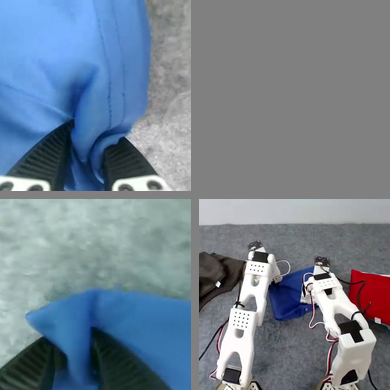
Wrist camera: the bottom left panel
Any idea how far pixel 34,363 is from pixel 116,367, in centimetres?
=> 3.1 centimetres
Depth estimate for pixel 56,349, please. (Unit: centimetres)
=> 11.7 centimetres
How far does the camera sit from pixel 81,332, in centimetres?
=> 11.9 centimetres
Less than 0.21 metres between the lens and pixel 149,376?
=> yes
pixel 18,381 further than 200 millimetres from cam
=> no
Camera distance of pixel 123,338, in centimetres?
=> 12.6 centimetres
